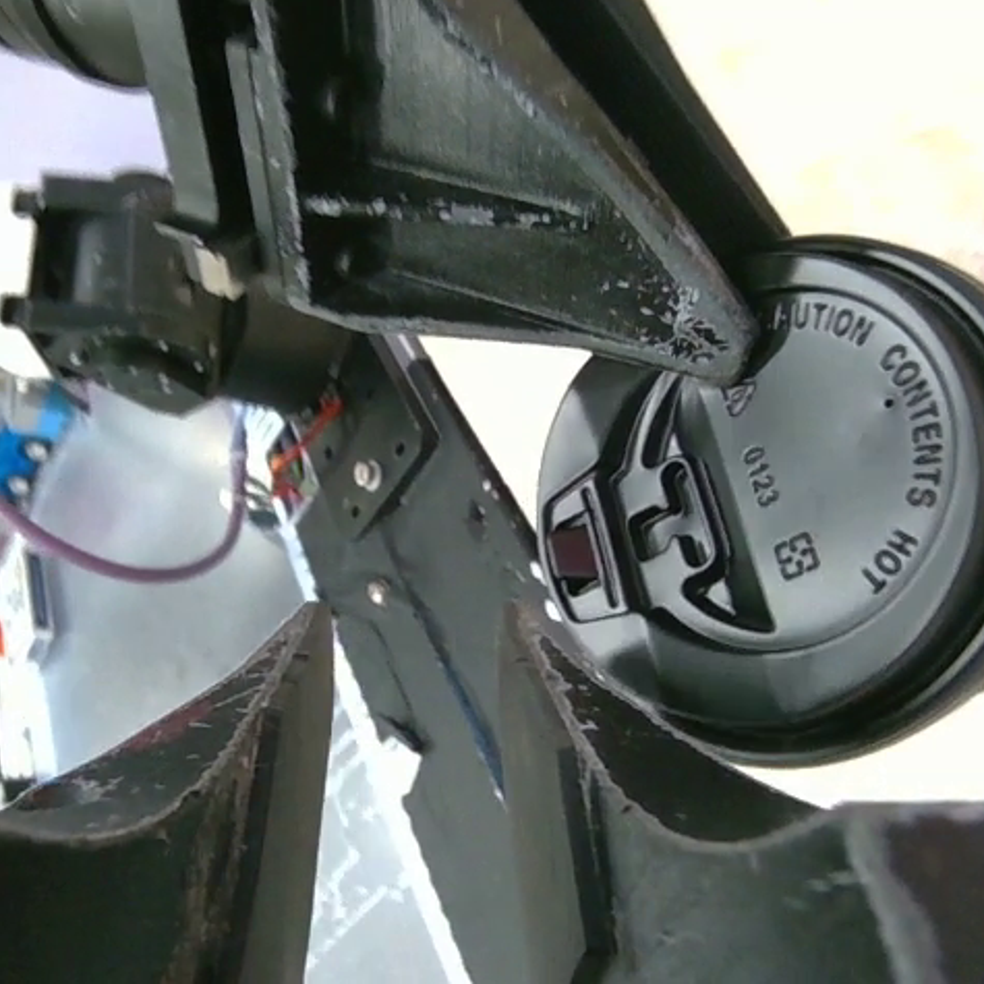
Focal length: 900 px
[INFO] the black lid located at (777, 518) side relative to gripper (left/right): right
